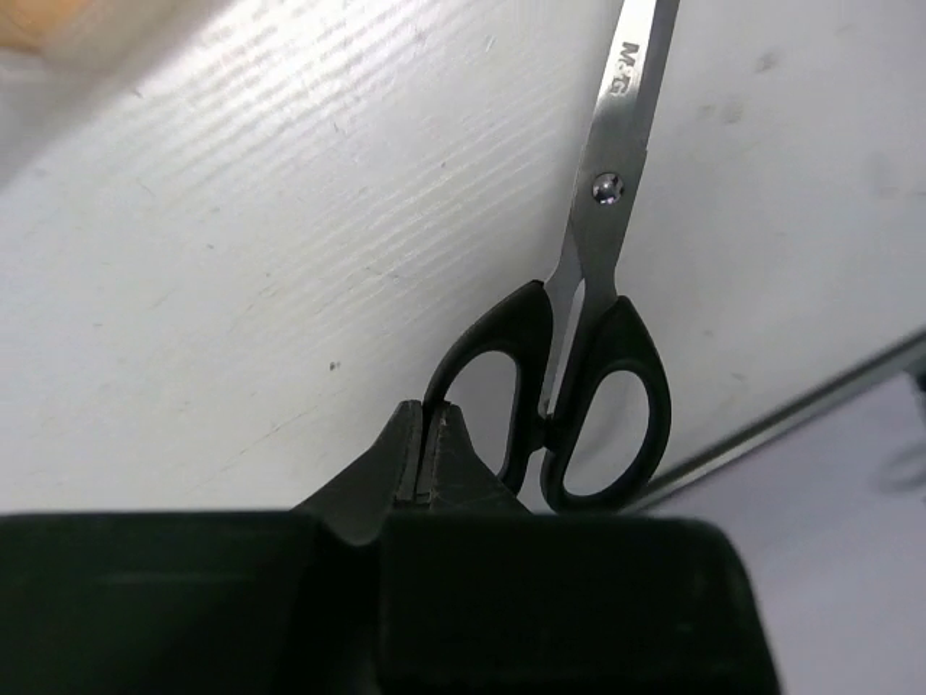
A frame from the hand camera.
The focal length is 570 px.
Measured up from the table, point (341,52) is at 0 millimetres.
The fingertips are 40 millimetres off the table.
